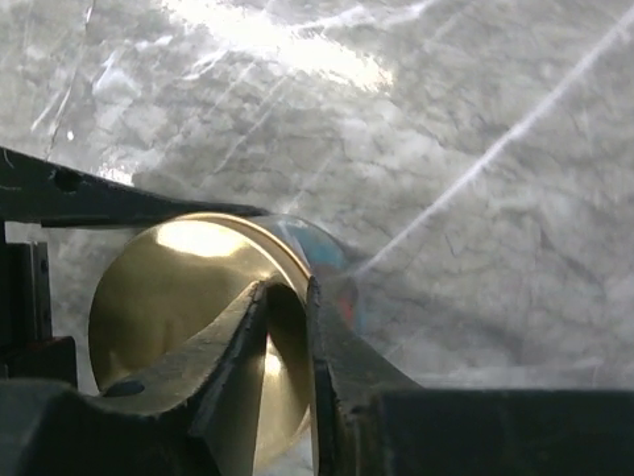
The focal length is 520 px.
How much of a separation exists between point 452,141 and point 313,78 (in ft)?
0.20

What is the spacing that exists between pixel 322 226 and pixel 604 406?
0.18 meters

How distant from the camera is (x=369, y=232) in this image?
0.693 ft

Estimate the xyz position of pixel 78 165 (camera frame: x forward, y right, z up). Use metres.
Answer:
(0.243, -0.114, 0.035)

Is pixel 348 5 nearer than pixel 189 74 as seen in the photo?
Yes

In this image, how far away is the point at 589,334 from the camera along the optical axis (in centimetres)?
19.5

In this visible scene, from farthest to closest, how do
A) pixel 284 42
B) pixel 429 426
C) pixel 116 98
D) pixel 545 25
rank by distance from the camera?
pixel 116 98 → pixel 284 42 → pixel 545 25 → pixel 429 426

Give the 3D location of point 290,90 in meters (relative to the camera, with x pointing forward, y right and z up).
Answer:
(0.211, -0.011, 0.060)

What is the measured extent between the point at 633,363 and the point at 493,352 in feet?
0.16

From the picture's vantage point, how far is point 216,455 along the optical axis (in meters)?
0.07

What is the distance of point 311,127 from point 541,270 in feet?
0.34

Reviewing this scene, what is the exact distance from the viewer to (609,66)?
18.1 cm

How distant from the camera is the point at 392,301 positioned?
0.21 m

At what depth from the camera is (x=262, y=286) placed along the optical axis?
0.14m

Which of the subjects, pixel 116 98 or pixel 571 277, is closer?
pixel 571 277

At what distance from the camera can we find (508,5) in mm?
186

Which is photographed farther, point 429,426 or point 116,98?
point 116,98

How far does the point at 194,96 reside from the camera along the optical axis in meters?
0.22

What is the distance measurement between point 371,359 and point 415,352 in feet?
0.42

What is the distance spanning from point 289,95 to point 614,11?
0.12 metres

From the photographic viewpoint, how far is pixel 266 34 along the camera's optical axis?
210mm

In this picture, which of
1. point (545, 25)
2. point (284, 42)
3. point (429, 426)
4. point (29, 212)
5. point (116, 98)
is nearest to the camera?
point (429, 426)

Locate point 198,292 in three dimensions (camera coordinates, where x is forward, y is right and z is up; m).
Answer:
(0.158, -0.036, -0.017)
